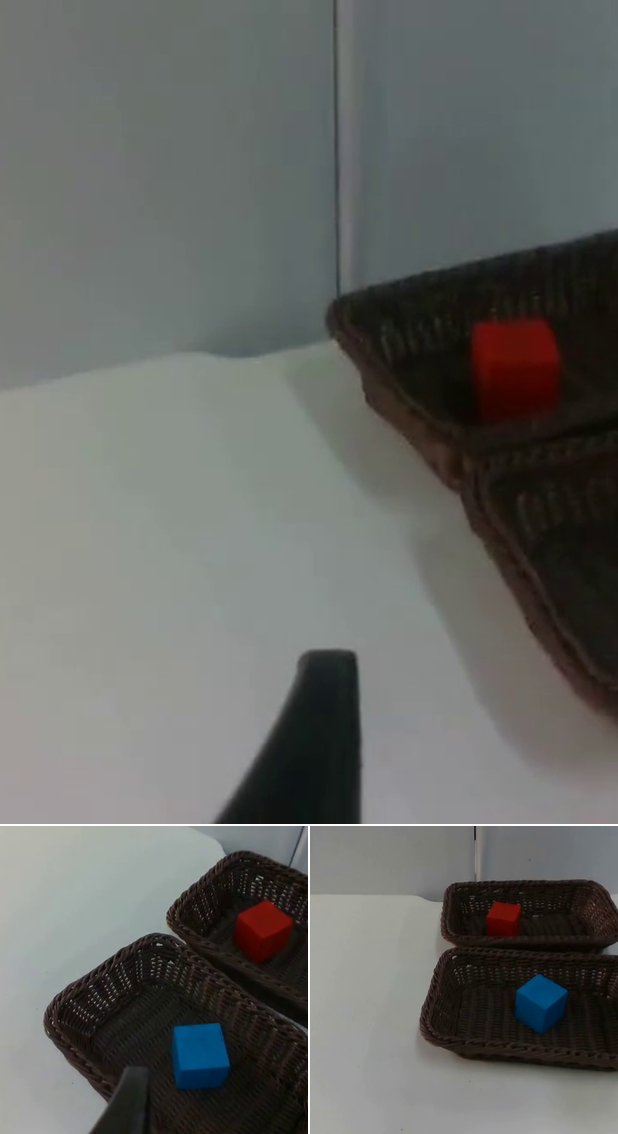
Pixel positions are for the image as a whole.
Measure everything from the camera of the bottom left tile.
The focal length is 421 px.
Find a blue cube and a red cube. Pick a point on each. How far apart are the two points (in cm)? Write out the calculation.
Blue cube: at (199, 1055), depth ≈ 41.8 cm
Red cube: at (262, 931), depth ≈ 51.2 cm
Offset in the image plane ≈ 16.0 cm
Depth offset = 51.2 - 41.8 = 9.4 cm
Straight-line distance = sqrt(offset in the image plane^2 + depth offset^2) = sqrt(16.0^2 + 9.4^2) = 18.6 cm
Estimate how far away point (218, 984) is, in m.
0.474
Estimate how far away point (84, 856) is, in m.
0.713
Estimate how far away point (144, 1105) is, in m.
0.090
